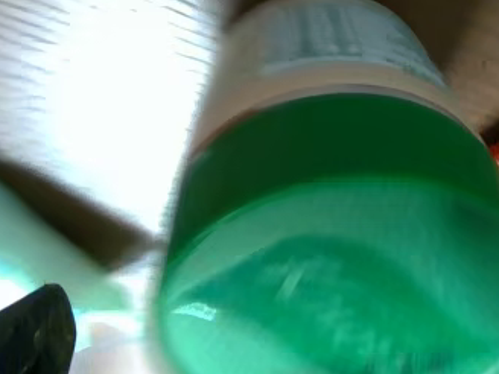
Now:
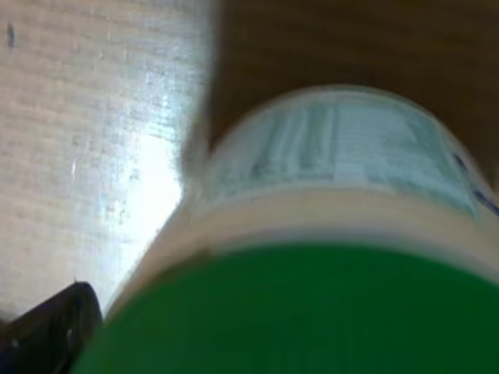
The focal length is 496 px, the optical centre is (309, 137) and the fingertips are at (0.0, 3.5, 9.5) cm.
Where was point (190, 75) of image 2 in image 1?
out of view
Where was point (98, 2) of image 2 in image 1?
out of view
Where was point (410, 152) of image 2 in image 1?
[404, 48]
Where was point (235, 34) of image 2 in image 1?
out of view
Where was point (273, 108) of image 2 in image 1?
[289, 2]
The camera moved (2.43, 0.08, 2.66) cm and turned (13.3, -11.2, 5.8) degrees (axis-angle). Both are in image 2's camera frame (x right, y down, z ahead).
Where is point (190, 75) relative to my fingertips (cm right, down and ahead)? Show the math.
In image 1: out of view, so can't triangulate
Depth: about 11.0 cm
Right of the camera = (x - centre x) * depth / focal length = (190 - 309) * 11.0 / 496 = -2.6 cm
Down from the camera = (y - centre y) * depth / focal length = (75 - 137) * 11.0 / 496 = -1.4 cm
Offset = (right, down, depth) - fingertips = (-2.6, -1.4, 11.0) - (0.0, 3.5, 9.5) = (-2.6, -4.9, 1.5) cm
Would the fingertips close on that exact spot? no
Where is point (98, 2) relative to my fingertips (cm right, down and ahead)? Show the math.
In image 1: out of view, so can't triangulate
Depth: about 10.6 cm
Right of the camera = (x - centre x) * depth / focal length = (98 - 309) * 10.6 / 496 = -4.5 cm
Down from the camera = (y - centre y) * depth / focal length = (2 - 137) * 10.6 / 496 = -2.9 cm
Offset = (right, down, depth) - fingertips = (-4.5, -2.9, 10.6) - (0.0, 3.5, 9.5) = (-4.5, -6.4, 1.1) cm
Would the fingertips close on that exact spot? no
